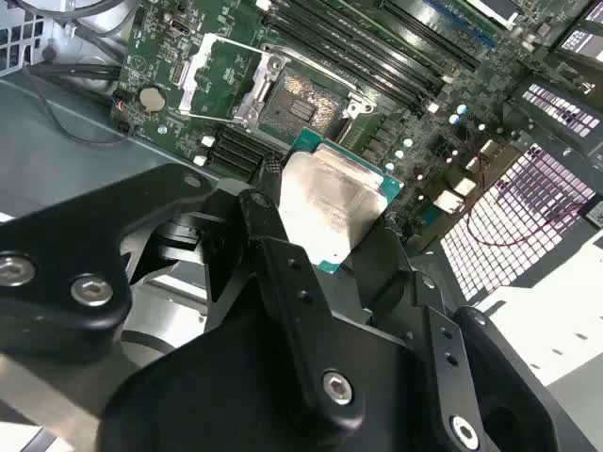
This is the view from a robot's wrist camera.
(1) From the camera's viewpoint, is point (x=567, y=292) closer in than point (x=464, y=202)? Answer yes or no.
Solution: no
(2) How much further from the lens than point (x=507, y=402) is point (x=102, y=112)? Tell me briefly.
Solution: Something like 0.237 m.
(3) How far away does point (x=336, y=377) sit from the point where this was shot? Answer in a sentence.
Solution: It's 0.064 m away.
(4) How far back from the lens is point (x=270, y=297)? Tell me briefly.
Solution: About 0.078 m.
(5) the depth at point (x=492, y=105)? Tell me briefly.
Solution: Depth: 0.306 m.
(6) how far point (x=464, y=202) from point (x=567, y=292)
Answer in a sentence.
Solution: They're about 0.246 m apart.
